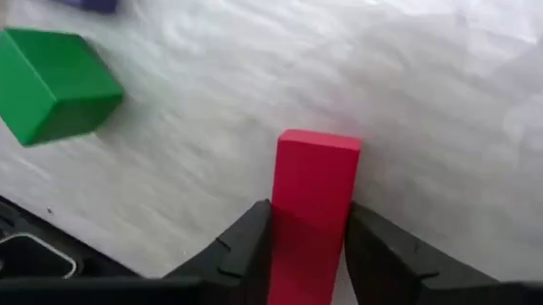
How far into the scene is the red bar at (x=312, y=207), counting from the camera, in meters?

The red bar at (x=312, y=207) sits about 0.092 meters away.

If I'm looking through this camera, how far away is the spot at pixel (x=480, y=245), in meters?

0.088 meters, roughly.

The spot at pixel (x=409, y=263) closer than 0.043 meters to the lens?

No.

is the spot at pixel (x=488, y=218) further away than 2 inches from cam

Yes.

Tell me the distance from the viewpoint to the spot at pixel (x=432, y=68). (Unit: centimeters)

That's 8.2 centimeters.

